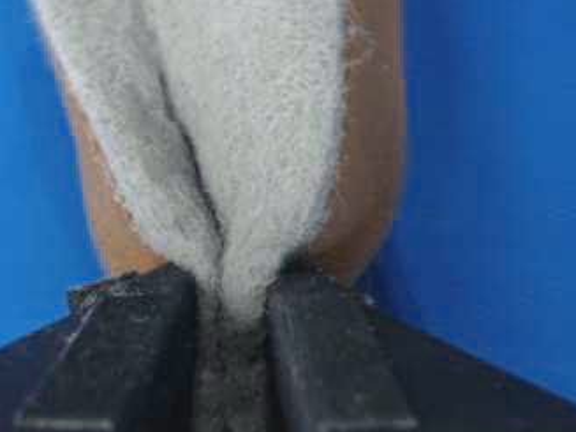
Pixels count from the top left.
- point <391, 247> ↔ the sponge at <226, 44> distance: 0.050 m
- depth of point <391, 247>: 0.187 m
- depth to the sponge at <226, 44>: 0.154 m
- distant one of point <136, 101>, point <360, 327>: point <136, 101>
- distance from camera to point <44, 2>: 0.154 m
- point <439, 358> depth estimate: 0.102 m
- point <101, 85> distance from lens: 0.152 m
